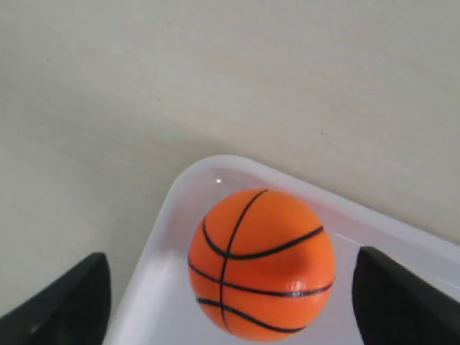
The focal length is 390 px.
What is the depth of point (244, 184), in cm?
19.9
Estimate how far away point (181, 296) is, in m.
0.202
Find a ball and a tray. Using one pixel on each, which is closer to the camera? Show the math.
Ball: pixel (260, 258), depth ≈ 13.3 cm
Tray: pixel (162, 339), depth ≈ 20.2 cm
Comparison: 13.3 < 20.2
Closer: ball
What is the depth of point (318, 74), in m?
0.199
